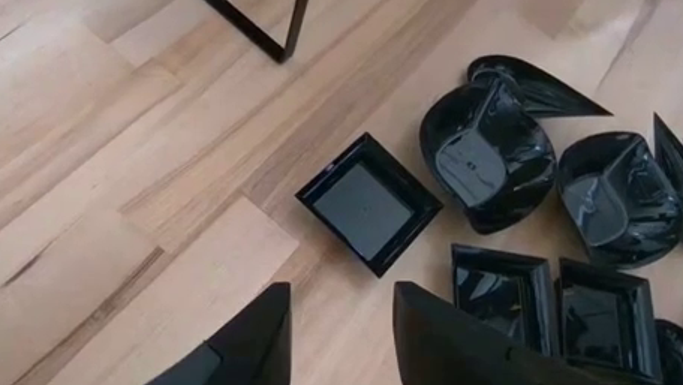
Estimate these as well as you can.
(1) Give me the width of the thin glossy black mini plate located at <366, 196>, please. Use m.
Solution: 0.062 metres
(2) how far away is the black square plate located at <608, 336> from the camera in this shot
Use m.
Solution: 0.275 metres
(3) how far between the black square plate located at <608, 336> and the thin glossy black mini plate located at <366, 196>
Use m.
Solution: 0.161 metres
